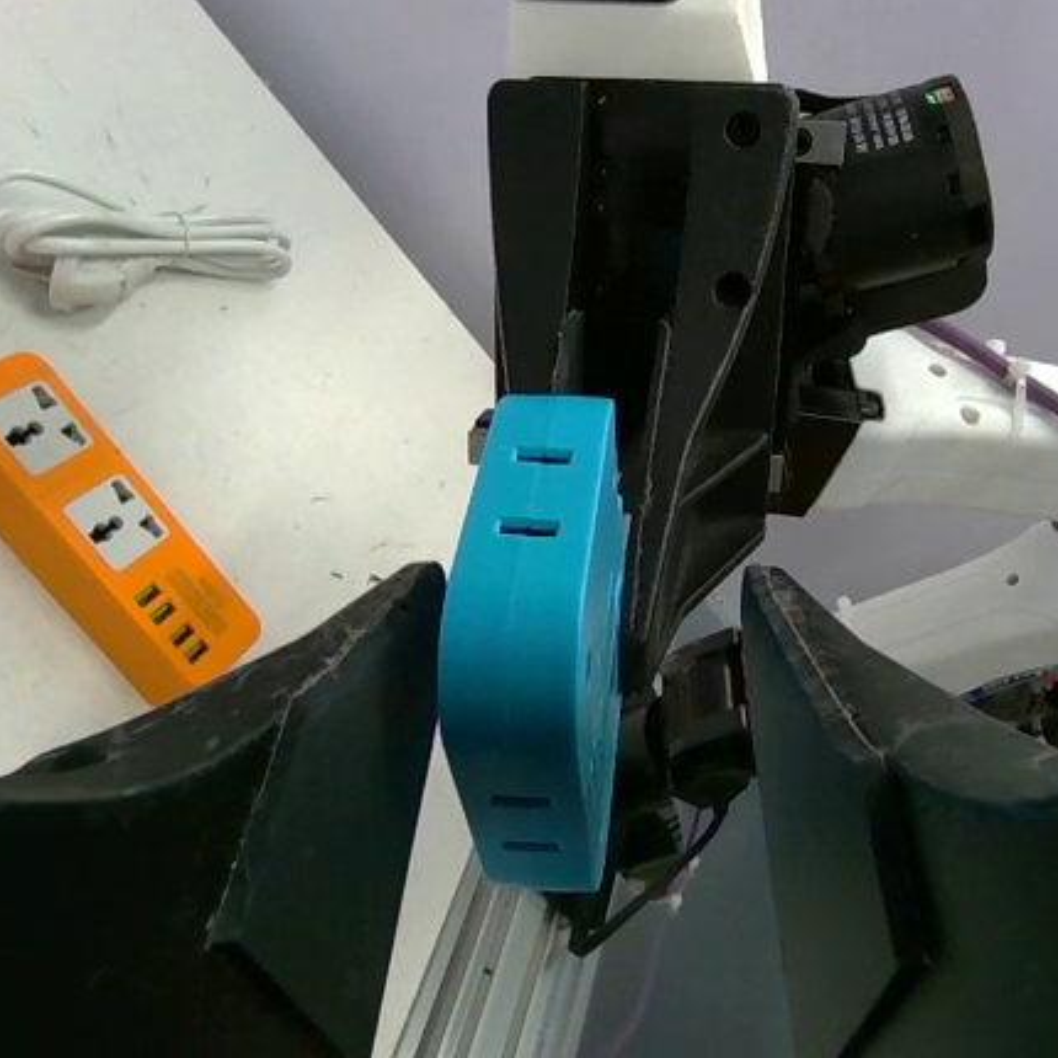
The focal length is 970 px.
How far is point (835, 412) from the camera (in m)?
0.337
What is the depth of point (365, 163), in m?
0.736
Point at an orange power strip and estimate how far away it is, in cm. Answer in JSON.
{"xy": [8, 429], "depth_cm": 38.4}
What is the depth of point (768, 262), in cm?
20.8
